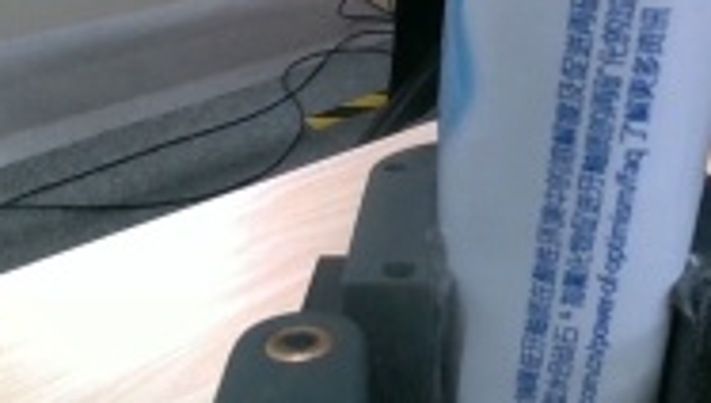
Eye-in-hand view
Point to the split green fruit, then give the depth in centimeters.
This image doesn't seem to have a split green fruit in it.
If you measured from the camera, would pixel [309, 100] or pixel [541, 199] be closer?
pixel [541, 199]
